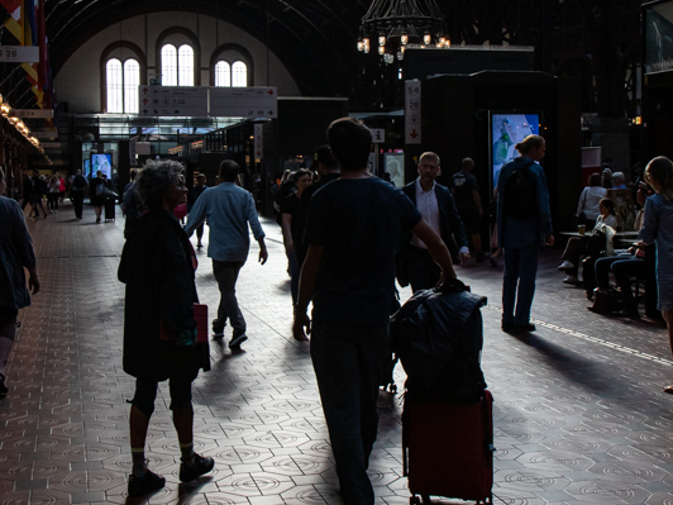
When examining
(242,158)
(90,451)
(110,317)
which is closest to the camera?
(90,451)

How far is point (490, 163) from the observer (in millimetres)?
15682

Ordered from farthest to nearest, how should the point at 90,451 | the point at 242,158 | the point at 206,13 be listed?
1. the point at 206,13
2. the point at 242,158
3. the point at 90,451

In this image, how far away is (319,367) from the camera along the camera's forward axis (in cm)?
347

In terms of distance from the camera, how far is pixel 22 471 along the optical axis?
425 cm

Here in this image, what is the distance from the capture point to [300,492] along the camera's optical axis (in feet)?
13.2

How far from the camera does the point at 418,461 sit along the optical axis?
150 inches

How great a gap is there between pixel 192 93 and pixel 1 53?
11.1 m

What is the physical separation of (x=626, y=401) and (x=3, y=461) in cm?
350

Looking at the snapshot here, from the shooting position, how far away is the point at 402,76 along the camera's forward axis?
1761cm

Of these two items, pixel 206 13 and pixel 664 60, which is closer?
pixel 664 60

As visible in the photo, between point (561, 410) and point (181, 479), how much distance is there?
7.66 feet

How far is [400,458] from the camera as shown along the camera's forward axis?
455 cm

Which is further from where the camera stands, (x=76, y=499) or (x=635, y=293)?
(x=635, y=293)

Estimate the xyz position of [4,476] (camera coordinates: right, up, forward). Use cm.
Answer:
(-150, -101, 417)

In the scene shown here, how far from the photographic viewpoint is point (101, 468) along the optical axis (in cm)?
431

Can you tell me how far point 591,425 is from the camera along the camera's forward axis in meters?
5.07

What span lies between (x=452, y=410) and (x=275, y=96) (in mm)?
24074

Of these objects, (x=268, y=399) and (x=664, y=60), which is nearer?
(x=268, y=399)

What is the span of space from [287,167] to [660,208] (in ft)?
68.3

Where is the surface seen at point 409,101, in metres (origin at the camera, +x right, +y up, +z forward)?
(1.32, 2.75, 16.92)

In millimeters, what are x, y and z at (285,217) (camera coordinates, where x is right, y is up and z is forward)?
(-482, 333, 8676)

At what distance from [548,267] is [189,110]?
50.7 ft
